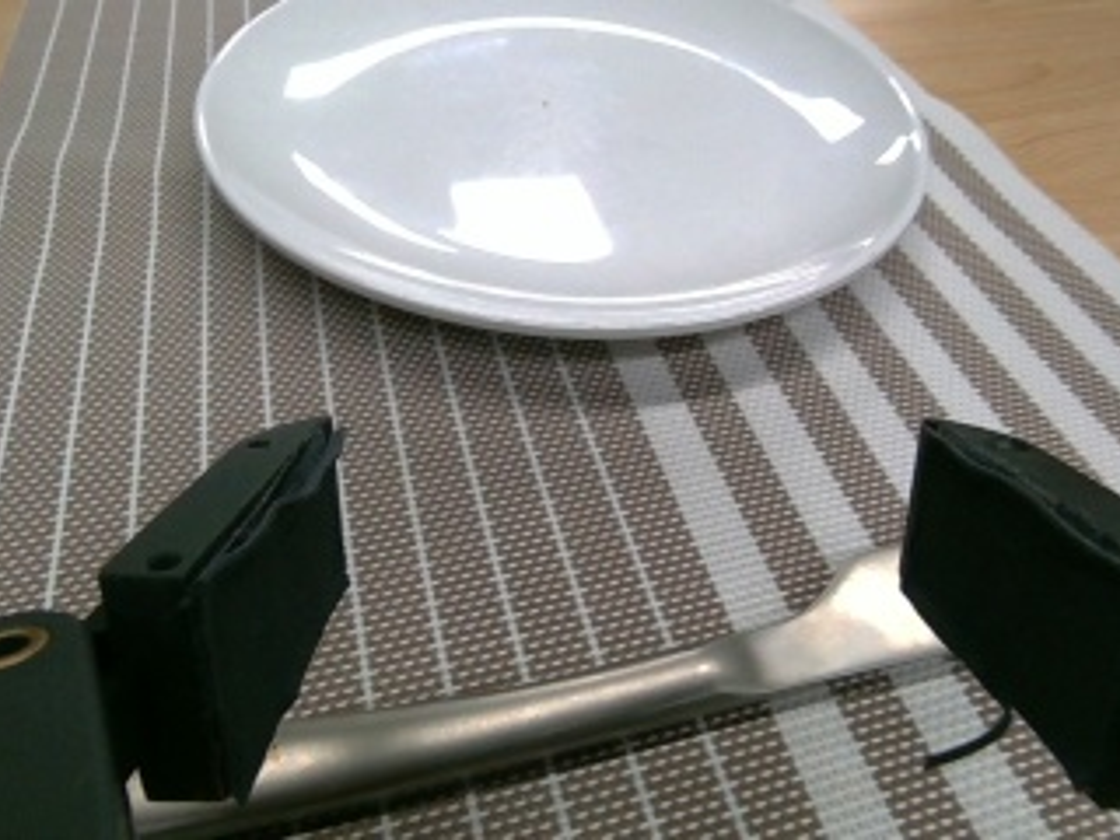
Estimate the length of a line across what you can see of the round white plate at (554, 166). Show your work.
True span ≈ 18.0 cm
Edges: (208, 169), (925, 169)
Apparent span = 925 - 208 = 717 px
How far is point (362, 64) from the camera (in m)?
0.239
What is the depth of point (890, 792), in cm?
11.8
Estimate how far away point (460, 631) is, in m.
0.131
